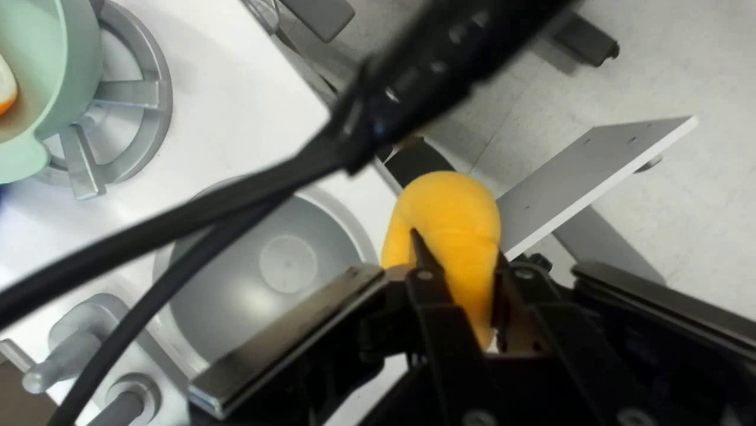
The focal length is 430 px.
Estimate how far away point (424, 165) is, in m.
0.746
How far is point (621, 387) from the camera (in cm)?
7.7
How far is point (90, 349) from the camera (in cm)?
29.6
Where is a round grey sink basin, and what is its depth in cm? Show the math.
Location: (303, 246)
Opposite edges: (174, 327), (353, 217)
Size in pixels = sqrt((353 - 174)**2 + (327 - 217)**2) = 210 px
Actual size ~ 15.7 cm
Distance from the camera = focal length * actual size / size in pixels = 430 * 15.7 / 210 = 32.1 cm
